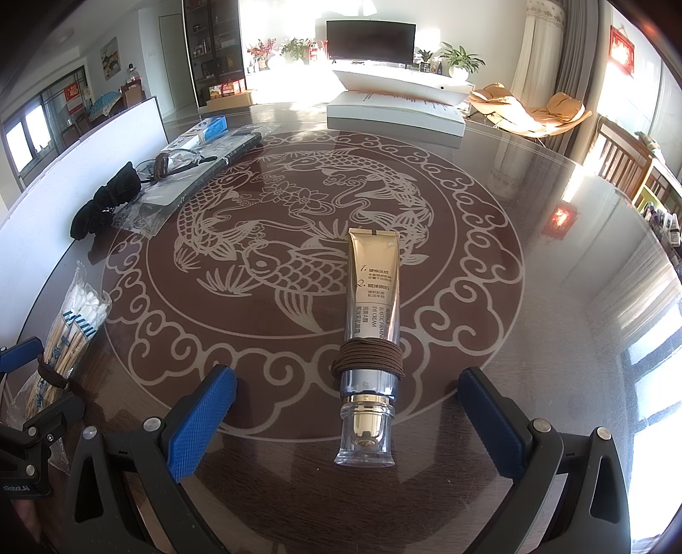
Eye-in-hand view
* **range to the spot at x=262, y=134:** 0.26 meters.
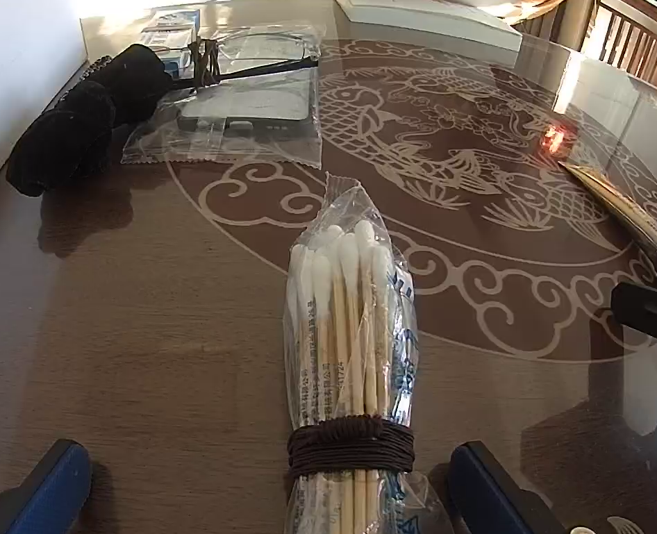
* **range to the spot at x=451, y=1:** 0.46 meters.
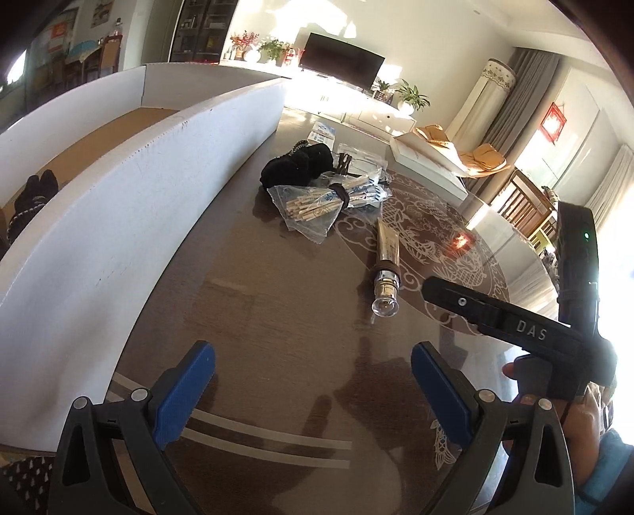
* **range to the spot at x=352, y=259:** 0.22 meters.
